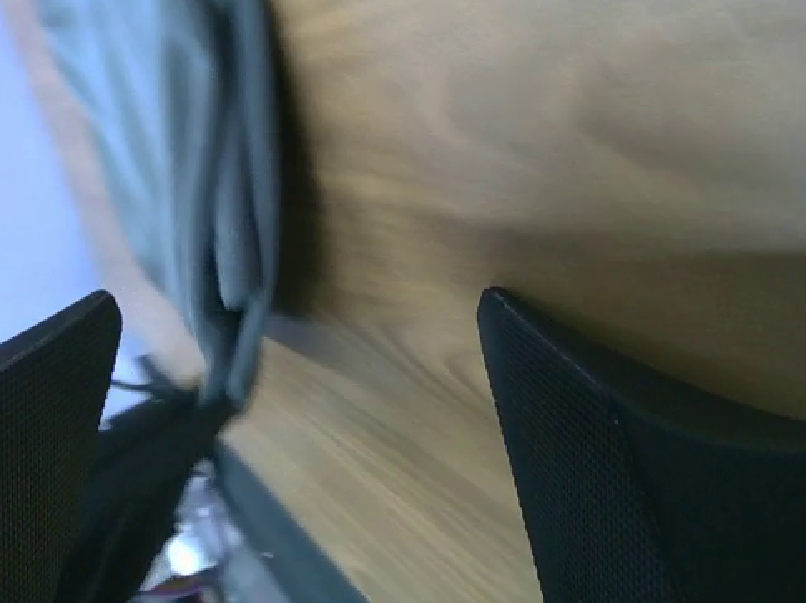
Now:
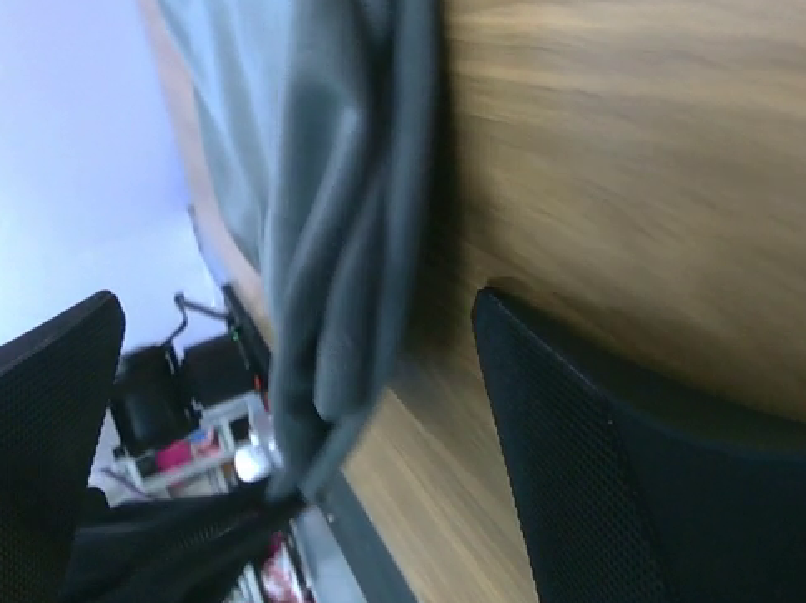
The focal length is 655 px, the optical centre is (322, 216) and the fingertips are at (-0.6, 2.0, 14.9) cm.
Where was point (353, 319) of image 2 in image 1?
[238, 217]
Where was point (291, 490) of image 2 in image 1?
[217, 393]
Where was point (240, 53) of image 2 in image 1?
[129, 75]
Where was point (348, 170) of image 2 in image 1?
[210, 103]
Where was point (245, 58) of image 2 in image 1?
[134, 75]
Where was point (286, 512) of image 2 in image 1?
[215, 417]
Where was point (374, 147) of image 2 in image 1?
[227, 90]
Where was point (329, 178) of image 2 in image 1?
[198, 112]
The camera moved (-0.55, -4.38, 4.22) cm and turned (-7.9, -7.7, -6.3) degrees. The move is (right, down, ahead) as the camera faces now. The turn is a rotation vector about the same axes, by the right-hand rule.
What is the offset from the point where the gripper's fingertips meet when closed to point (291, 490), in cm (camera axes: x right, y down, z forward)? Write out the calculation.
Match in image 1: (217, 393)
Lens distortion: small
Corrected for the turn = (217, 393) rotated by (7.9, 7.7, 6.3) degrees = (294, 290)
Parallax in y = 290 − 490 = -200 px
Pixels from centre = 290 − 216 = 74 px
Depth = (focal length × move down − pixels from centre × move ahead) / parallax = (655 × (-4.38) − 74 × 4.22) / (-200) = (-2868.9 − 312.28) / (-200) = -3181.18 / (-200) = 15.9 cm
Right of the camera = (x − centre x) × depth / focal length = (291 − 322) × 15.9 / 655 = -0.8 cm
Down from the camera = (y − centre y) × depth / focal length = (490 − 216) × 15.9 / 655 = 6.7 cm
From the fingertips = (right, down, depth) − fingertips = (-0.8, 6.7, 15.9) − (-0.6, 2.0, 14.9) = (-0.2, 4.7, 1.0) cm
Would closing now pinch that exact spot? no
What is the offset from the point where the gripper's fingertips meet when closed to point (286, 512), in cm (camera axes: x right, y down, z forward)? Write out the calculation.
Match in image 1: (215, 417)
Lens distortion: small
Corrected for the turn = (215, 417) rotated by (7.9, 7.7, 6.3) degrees = (290, 312)
Parallax in y = 312 − 512 = -200 px
Pixels from centre = 312 − 216 = 96 px
Depth = (focal length × move down − pixels from centre × move ahead) / parallax = (655 × (-4.38) − 96 × 4.22) / (-200) = (-2868.9 − 405.12) / (-200) = -3274.02 / (-200) = 16.4 cm
Right of the camera = (x − centre x) × depth / focal length = (286 − 322) × 16.4 / 655 = -0.9 cm
Down from the camera = (y − centre y) × depth / focal length = (512 − 216) × 16.4 / 655 = 7.4 cm
From the fingertips = (right, down, depth) − fingertips = (-0.9, 7.4, 16.4) − (-0.6, 2.0, 14.9) = (-0.3, 5.4, 1.5) cm
Would closing now pinch that exact spot? no
